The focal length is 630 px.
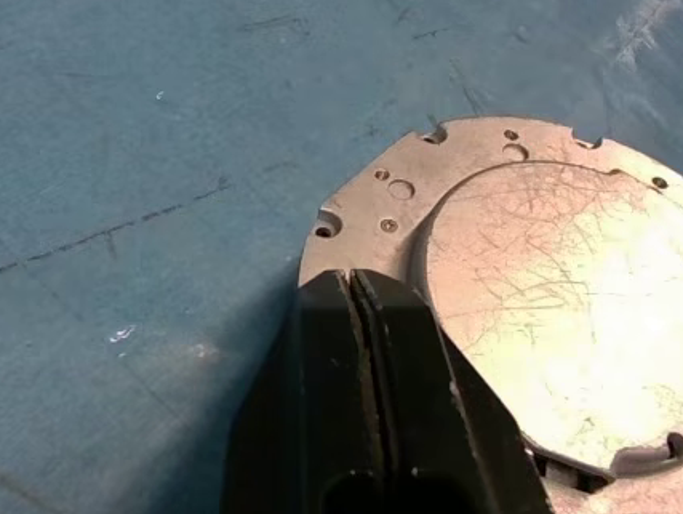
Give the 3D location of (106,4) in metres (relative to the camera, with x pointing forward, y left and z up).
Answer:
(0.169, 0.066, 0.071)

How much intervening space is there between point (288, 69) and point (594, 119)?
0.124 meters

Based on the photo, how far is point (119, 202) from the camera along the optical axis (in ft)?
0.442

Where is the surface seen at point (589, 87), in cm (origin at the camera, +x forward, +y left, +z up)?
(25.4, -9.8, 6.7)

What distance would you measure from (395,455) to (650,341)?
0.215 feet

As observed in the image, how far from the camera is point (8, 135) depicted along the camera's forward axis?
0.133 meters

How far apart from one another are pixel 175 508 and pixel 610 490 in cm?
6.8

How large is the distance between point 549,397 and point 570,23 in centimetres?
23.2

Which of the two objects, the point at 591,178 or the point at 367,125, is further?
the point at 367,125

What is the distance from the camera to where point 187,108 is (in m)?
0.159

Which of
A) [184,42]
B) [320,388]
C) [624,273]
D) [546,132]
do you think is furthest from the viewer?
[184,42]

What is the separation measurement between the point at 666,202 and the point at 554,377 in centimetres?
5.1

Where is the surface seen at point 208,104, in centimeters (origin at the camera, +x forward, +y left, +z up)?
(16.2, 3.5, 4.0)

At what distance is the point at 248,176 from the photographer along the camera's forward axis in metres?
0.153

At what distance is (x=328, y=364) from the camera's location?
7.1cm

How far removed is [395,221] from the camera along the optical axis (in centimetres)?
12.1

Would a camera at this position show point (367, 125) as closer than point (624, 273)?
No

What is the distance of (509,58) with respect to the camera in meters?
0.241

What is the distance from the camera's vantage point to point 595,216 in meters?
0.123

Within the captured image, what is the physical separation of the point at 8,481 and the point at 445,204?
0.289ft

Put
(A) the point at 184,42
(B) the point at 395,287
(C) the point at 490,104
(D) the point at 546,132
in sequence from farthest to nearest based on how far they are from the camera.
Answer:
(C) the point at 490,104, (A) the point at 184,42, (D) the point at 546,132, (B) the point at 395,287

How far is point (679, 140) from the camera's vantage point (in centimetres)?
26.0

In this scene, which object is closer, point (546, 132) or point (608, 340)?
point (608, 340)
